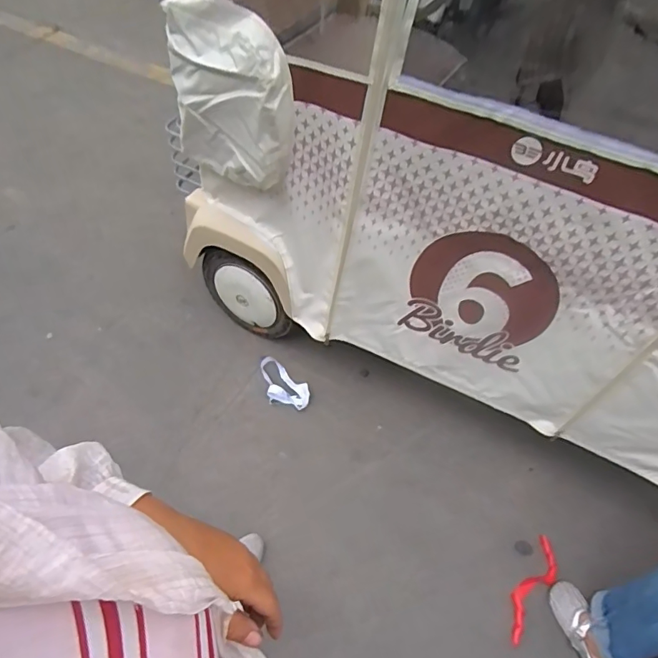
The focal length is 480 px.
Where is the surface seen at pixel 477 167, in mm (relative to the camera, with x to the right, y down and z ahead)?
(288, -316, 1048)

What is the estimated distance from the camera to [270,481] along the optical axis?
1480mm

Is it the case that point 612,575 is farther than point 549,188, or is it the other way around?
point 612,575

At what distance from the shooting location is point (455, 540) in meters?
1.42

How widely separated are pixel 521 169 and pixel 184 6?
0.79 metres

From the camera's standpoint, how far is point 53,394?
162.2 cm

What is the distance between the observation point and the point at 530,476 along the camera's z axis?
1.56 metres

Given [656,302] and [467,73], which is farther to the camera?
[467,73]

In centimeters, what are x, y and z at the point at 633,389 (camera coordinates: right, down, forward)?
(70.5, 15.3, 119.8)

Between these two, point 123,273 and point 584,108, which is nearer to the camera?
point 584,108

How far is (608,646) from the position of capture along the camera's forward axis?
3.826 feet

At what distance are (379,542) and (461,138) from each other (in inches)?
42.23

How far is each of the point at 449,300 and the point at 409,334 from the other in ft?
0.57

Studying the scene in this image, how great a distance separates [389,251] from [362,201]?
144 mm

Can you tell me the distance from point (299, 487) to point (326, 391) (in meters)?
0.38

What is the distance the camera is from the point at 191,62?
3.676 ft

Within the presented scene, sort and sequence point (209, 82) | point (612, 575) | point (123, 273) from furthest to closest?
point (123, 273) → point (612, 575) → point (209, 82)

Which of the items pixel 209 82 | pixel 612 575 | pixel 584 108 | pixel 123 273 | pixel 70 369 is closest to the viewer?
pixel 209 82

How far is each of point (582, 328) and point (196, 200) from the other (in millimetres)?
1145

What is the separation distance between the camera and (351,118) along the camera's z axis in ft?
3.60

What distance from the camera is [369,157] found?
1.12m

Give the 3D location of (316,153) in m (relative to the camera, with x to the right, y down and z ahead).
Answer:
(-0.039, -0.402, 1.183)

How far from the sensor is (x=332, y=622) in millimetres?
1238
